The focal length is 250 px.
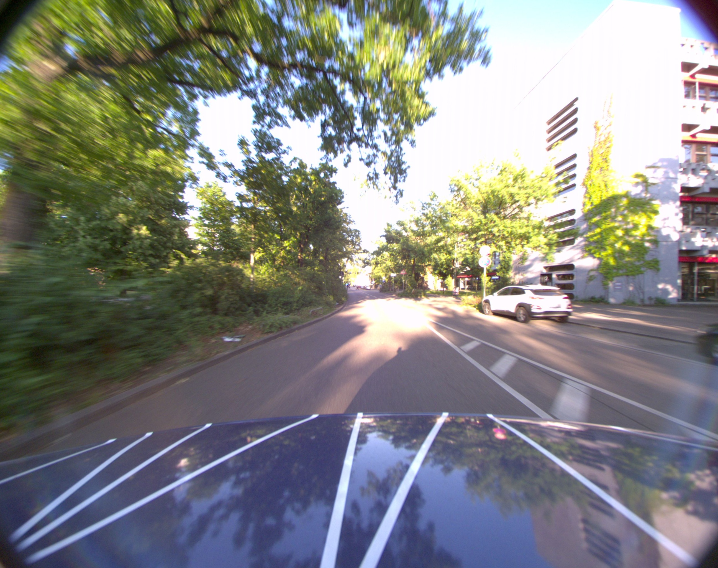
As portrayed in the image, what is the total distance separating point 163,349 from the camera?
16.1 feet

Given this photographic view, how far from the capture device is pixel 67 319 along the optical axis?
341cm

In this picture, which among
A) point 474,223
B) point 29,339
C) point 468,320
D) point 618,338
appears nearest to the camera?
point 29,339

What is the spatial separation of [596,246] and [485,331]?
15.2 metres

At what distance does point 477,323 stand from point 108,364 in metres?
11.2

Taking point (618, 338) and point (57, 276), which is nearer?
point (57, 276)

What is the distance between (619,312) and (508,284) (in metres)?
13.1

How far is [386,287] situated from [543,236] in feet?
130

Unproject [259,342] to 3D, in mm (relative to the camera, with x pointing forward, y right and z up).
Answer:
(7000, -2791, -1536)

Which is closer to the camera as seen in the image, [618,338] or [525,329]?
[618,338]

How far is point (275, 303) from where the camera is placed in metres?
10.4

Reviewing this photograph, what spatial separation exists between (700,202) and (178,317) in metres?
31.7

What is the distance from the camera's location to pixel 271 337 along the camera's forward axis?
299 inches

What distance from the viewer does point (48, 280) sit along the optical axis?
3.77m

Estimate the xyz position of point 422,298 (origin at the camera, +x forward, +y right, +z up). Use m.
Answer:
(27.16, 6.71, -1.30)

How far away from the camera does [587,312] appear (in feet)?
46.5

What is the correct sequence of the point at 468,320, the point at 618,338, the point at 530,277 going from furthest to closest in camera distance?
the point at 530,277 → the point at 468,320 → the point at 618,338

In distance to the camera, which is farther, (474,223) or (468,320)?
(474,223)

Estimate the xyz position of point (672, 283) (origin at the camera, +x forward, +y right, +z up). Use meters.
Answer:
(16.84, 20.87, 0.24)

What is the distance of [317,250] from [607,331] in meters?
21.4

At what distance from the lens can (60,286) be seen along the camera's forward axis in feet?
11.6

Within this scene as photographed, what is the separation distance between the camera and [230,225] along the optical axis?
34.0 ft

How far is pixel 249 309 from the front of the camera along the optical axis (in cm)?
990
